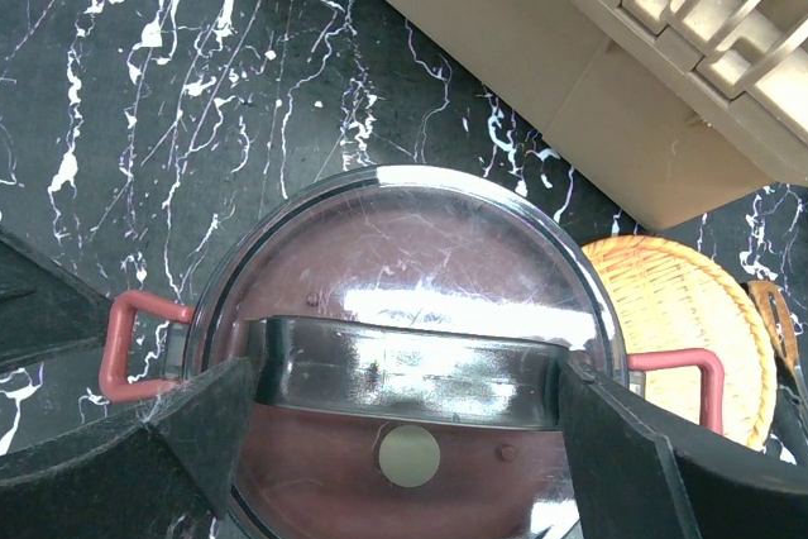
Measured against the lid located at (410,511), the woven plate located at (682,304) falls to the right in the image.
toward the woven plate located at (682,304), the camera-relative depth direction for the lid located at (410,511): farther
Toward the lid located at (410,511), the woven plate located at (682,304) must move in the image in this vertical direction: down.
